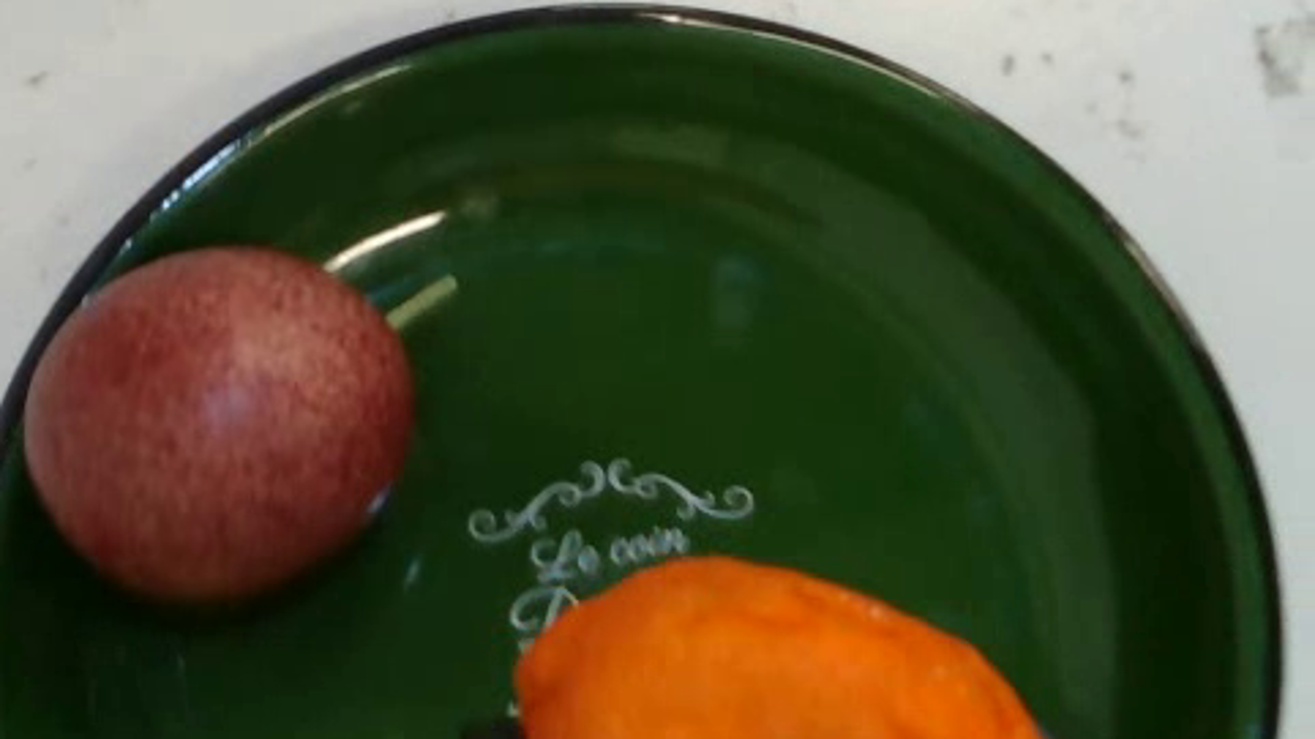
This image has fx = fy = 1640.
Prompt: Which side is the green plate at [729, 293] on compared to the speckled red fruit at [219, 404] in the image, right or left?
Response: right

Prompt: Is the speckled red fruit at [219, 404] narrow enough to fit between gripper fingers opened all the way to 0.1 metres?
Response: yes

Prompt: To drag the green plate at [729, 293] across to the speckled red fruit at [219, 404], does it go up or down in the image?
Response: down

